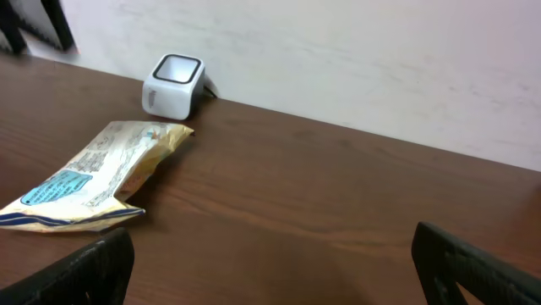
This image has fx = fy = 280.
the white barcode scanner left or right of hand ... Left
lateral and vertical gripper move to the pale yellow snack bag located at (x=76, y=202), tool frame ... Left: 17.5 cm / down: 7.4 cm
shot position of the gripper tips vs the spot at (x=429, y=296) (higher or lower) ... Higher
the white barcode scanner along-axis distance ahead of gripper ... 41.3 cm
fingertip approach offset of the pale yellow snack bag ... 13.3 cm
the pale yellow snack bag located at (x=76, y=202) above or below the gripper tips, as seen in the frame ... Above
